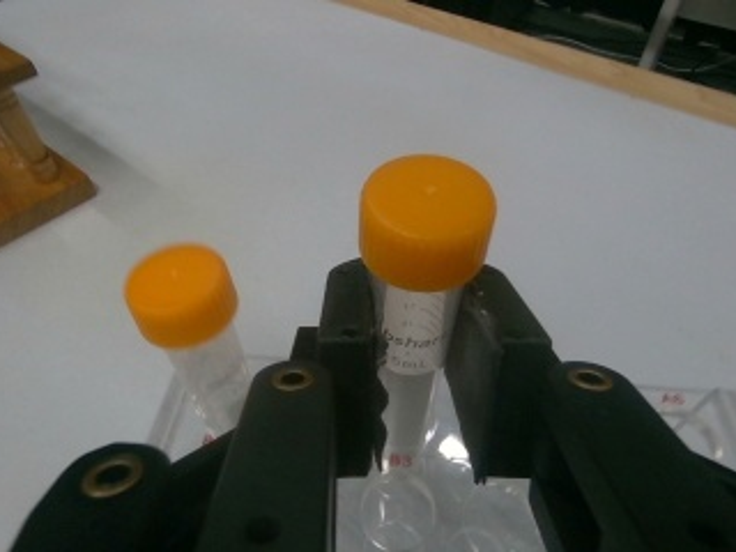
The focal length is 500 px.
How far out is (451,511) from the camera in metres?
0.184

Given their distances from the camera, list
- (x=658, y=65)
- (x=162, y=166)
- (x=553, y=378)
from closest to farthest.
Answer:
(x=553, y=378)
(x=162, y=166)
(x=658, y=65)

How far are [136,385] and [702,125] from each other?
404mm

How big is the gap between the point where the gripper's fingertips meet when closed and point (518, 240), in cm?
18.7

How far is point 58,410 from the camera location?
21.2cm

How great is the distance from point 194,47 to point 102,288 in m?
0.291

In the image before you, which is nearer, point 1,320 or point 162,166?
point 1,320

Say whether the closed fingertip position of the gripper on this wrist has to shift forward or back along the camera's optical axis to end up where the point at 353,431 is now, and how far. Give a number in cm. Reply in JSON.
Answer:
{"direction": "back", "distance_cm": 3.5}

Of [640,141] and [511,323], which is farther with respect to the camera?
[640,141]

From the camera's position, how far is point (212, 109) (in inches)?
14.90

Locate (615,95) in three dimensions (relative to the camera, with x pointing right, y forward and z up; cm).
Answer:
(19.3, 39.0, 14.1)

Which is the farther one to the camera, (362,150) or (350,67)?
(350,67)

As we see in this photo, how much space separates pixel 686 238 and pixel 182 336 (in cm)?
28.6

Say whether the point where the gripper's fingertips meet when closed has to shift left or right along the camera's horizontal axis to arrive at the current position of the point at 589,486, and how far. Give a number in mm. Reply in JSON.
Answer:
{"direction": "right", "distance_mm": 17}

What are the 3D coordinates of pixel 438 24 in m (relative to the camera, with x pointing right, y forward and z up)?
(0.074, 0.530, 0.268)

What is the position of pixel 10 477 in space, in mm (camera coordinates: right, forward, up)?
(-140, 193, -79)

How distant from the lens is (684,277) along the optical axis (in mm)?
262

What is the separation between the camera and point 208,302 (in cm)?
9.8

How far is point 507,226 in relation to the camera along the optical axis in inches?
11.36

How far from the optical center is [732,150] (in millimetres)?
339

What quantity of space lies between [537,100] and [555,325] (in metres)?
0.218

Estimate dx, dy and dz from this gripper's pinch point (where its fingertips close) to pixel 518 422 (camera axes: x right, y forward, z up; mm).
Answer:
(15, -37, -16)

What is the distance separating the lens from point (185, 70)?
1.379 ft

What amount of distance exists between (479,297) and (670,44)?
2218 millimetres

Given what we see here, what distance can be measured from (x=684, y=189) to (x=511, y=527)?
9.58 inches

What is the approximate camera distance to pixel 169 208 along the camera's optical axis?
0.301 meters

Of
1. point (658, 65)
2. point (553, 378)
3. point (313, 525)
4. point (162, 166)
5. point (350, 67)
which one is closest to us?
point (313, 525)
